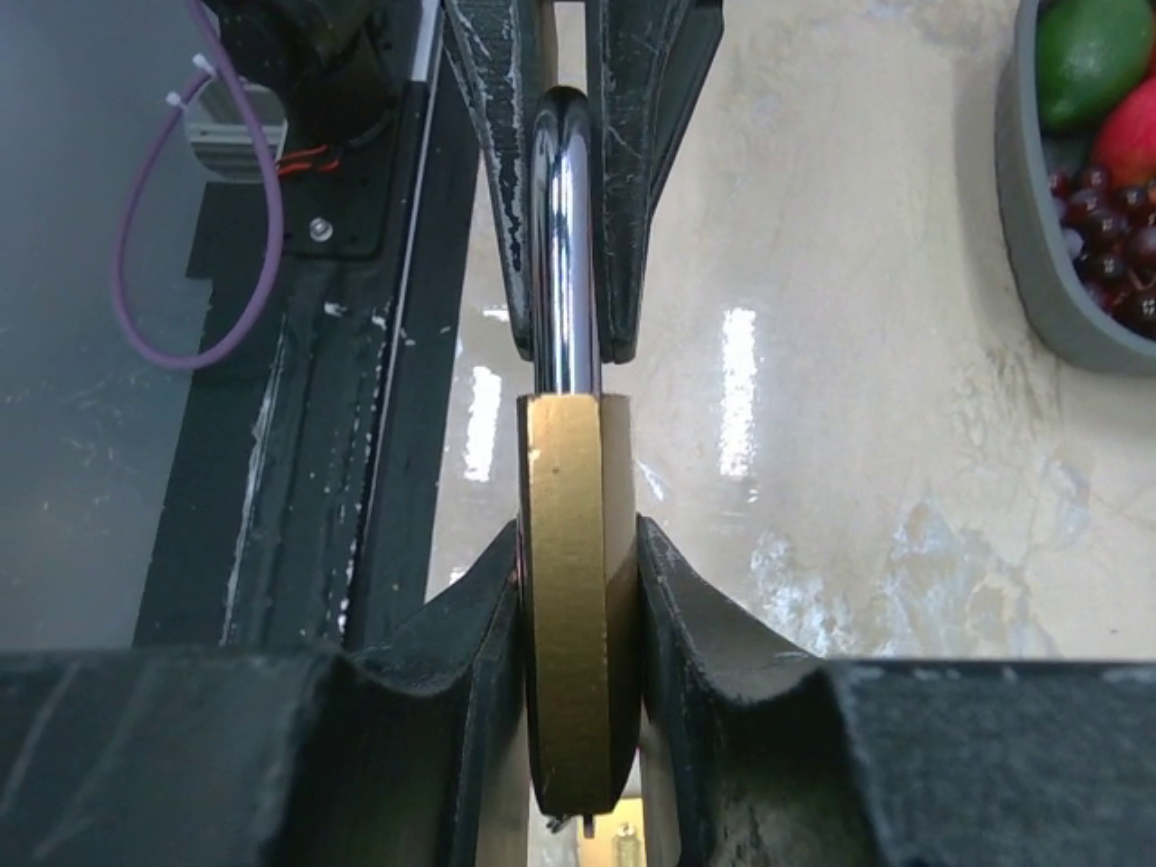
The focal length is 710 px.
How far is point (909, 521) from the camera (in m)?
0.380
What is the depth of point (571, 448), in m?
0.087
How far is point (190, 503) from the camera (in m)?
0.388
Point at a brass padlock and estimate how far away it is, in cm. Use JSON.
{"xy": [580, 559], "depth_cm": 8.7}
